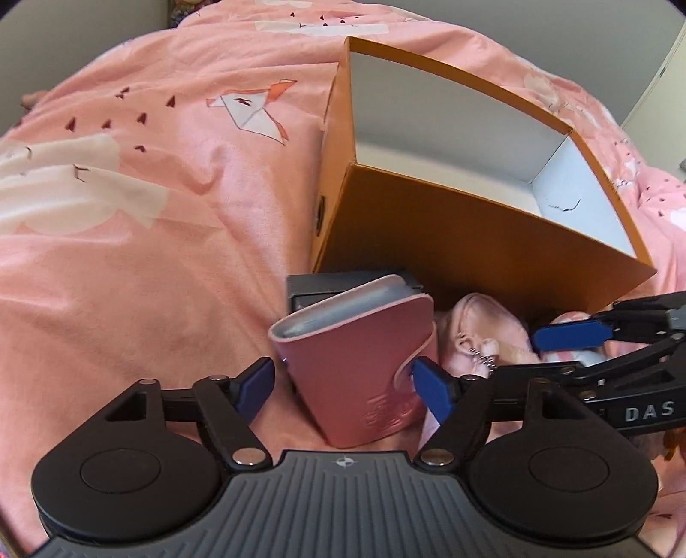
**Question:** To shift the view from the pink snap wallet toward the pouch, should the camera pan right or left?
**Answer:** Right.

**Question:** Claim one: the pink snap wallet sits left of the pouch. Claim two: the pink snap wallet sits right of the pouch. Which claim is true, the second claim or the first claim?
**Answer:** The first claim.

